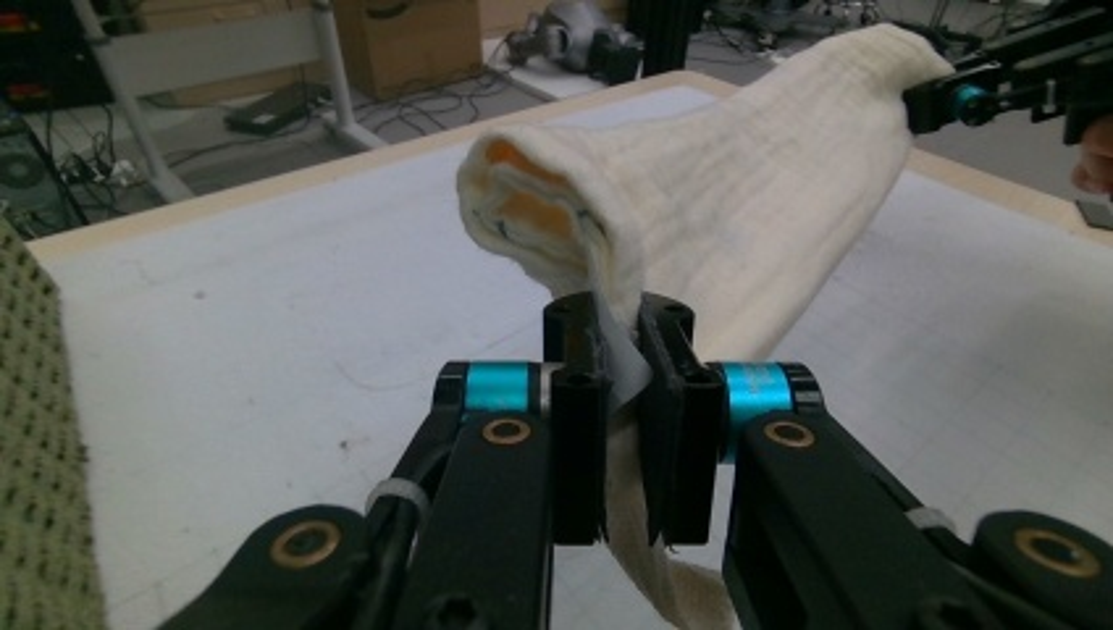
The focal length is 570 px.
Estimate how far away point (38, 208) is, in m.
1.309
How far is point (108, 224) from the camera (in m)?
0.426
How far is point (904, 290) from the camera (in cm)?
35.4
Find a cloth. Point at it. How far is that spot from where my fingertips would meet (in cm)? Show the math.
Where the fingertips would meet: at (605, 352), depth ≈ 11.4 cm
Cloth: at (710, 206), depth ≈ 18.0 cm
Forward = object depth − fingertip depth = 18.0 − 11.4 = 6.6 cm
Right of the fingertips ≈ 3.9 cm
Down from the fingertips ≈ -4.2 cm
Distance = √(forward² + right² + down²) = √(6.6² + 3.9² + (-4.2)²) = 8.7 cm
